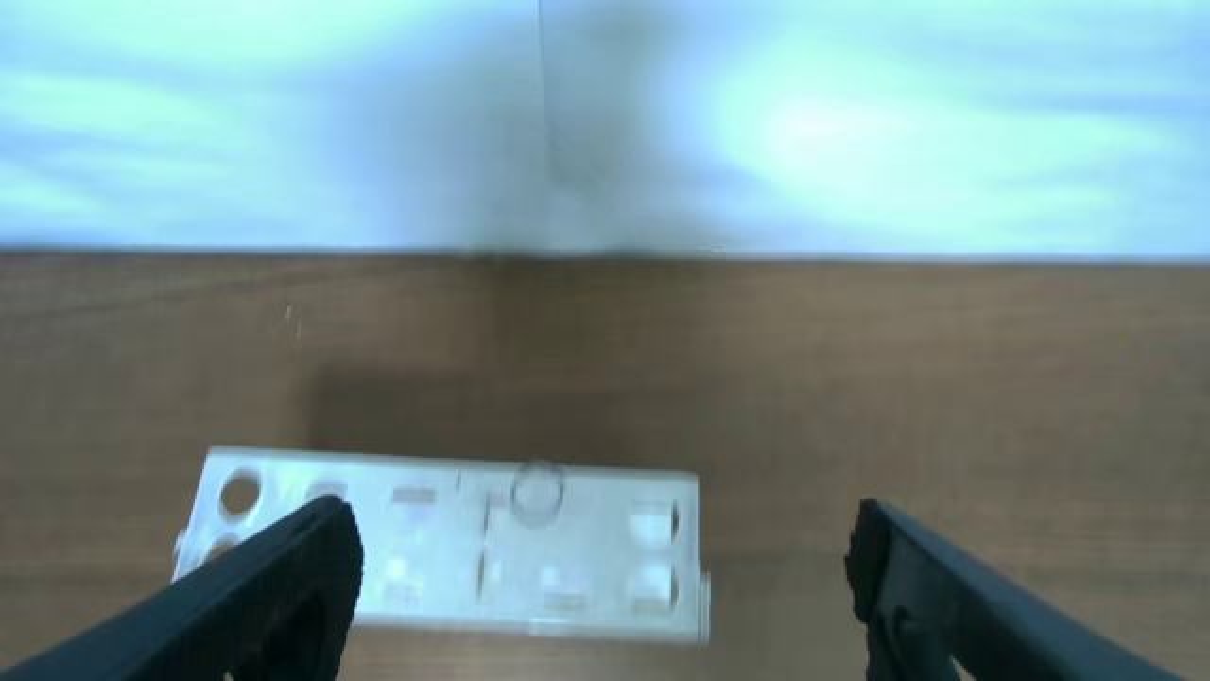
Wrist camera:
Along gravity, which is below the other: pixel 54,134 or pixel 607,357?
Pixel 607,357

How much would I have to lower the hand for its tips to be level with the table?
21.3 centimeters

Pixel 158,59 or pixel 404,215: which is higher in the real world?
Pixel 158,59

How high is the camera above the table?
31.7 centimeters

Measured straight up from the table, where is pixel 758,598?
0.0 centimeters

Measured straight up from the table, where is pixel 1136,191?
6.9 centimeters

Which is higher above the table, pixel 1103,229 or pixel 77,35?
Pixel 77,35

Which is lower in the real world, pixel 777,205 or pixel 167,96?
Pixel 777,205

